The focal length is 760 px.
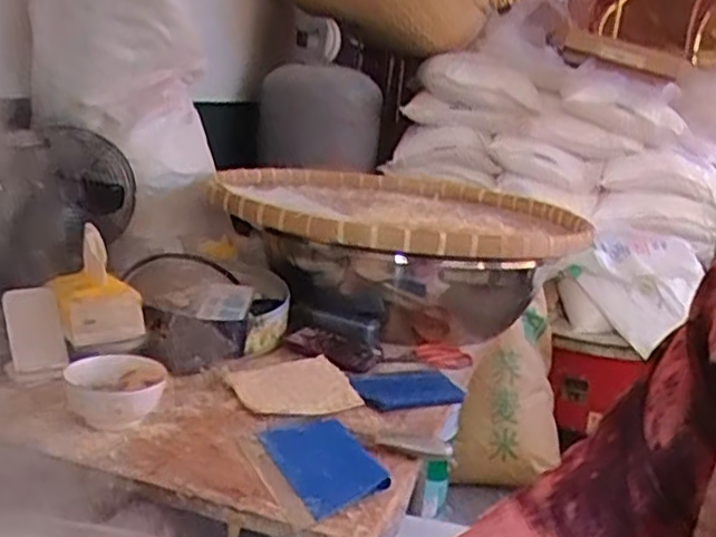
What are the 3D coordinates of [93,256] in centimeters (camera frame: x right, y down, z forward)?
(-37.5, -1.7, 108.1)

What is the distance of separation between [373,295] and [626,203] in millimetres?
1051

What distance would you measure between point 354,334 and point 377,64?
1.112 meters

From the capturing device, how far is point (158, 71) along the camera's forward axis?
49.27 inches

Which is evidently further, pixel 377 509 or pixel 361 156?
pixel 361 156

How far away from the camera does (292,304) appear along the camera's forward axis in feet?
3.994

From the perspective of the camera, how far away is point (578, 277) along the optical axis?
195.5 centimetres

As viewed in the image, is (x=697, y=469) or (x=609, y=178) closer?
(x=697, y=469)

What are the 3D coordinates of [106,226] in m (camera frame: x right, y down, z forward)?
(-0.413, -0.069, 1.254)

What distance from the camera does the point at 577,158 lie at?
2127 millimetres

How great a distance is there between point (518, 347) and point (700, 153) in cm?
76.9

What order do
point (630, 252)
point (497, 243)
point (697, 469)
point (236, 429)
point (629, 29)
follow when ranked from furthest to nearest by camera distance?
point (629, 29) > point (630, 252) > point (497, 243) > point (236, 429) > point (697, 469)

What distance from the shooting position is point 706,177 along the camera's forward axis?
2071mm

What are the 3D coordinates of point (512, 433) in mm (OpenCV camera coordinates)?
(379, 406, 1872)

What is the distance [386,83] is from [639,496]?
192.8cm

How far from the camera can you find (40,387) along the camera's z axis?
0.999 meters

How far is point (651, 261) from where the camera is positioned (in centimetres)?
187.4

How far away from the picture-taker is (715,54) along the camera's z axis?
2223 millimetres

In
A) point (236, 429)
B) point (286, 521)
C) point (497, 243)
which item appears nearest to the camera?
point (286, 521)

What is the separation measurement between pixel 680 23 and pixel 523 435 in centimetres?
129.6

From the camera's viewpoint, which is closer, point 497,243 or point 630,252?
point 497,243

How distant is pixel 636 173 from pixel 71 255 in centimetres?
143.0

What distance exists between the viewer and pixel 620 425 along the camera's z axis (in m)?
0.327
